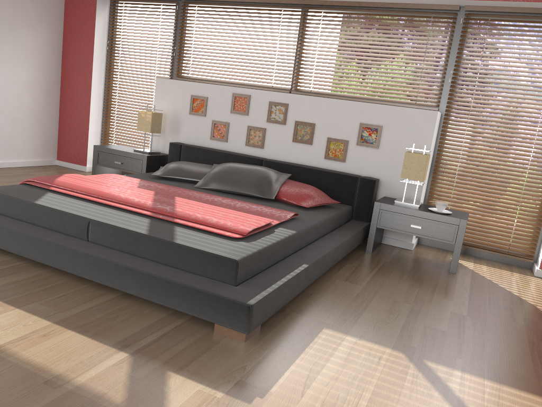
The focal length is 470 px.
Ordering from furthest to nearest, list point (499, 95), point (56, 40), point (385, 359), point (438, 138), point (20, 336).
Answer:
point (56, 40), point (438, 138), point (499, 95), point (385, 359), point (20, 336)

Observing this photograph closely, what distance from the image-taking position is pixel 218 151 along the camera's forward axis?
4.59 metres

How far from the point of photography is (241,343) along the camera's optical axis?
81.0 inches

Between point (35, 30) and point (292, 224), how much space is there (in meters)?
4.11

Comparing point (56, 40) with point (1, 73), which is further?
point (56, 40)

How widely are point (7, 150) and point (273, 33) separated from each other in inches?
127

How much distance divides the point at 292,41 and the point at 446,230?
2.38 metres

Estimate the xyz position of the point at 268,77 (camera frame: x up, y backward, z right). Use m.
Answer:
(1.30, -4.85, -0.03)

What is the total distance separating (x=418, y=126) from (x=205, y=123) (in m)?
2.12

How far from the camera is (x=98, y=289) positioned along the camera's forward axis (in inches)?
95.0

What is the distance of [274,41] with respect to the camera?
4766mm

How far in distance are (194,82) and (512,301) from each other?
11.5 feet

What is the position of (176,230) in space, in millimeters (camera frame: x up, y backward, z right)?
(-148, -2549, -513)

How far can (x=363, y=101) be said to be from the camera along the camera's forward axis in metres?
4.39

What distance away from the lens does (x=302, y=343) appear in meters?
2.13

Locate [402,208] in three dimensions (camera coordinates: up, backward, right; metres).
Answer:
(-0.04, -3.67, 1.03)

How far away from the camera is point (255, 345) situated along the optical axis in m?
2.06

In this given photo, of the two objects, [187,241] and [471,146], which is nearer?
[187,241]

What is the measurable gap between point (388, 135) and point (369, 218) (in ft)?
2.44

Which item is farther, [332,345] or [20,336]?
[332,345]

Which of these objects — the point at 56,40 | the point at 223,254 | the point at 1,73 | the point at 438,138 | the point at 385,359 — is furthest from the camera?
the point at 56,40

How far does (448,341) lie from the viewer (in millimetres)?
2374

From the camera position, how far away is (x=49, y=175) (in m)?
5.19
